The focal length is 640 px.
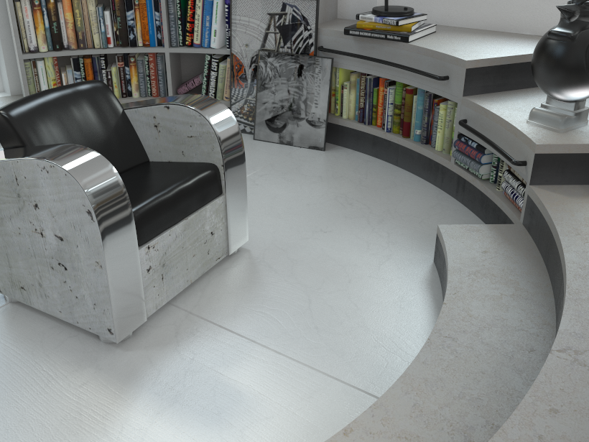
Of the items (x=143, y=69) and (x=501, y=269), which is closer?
(x=501, y=269)

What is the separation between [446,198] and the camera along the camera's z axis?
3.24m

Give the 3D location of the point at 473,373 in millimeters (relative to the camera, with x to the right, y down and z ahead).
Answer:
(504, 428, 1821)

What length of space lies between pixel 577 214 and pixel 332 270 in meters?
0.94

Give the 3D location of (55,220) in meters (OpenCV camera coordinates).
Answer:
(-0.77, 0.00, 2.04)

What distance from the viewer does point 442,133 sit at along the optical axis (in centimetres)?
331

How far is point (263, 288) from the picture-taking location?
251 cm

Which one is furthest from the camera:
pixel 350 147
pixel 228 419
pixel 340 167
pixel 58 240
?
pixel 350 147

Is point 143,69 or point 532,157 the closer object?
point 532,157

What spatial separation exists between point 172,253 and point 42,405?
66 centimetres

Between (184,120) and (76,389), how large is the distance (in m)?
1.07

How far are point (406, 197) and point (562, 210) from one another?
1.00 metres

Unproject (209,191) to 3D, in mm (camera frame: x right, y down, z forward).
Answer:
(-329, -114, 2452)

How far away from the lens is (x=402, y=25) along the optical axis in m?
3.35

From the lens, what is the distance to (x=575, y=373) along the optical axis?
1.56 meters

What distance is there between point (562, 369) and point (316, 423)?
700 millimetres

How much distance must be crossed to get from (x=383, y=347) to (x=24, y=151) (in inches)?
54.6

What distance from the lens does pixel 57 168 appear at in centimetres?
193

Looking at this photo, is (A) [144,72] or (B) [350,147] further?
(A) [144,72]

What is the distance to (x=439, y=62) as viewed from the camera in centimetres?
314

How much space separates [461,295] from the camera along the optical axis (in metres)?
2.17

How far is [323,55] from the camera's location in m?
3.73

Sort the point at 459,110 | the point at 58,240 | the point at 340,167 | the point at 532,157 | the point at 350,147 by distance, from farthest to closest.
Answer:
the point at 350,147 > the point at 340,167 > the point at 459,110 > the point at 532,157 > the point at 58,240
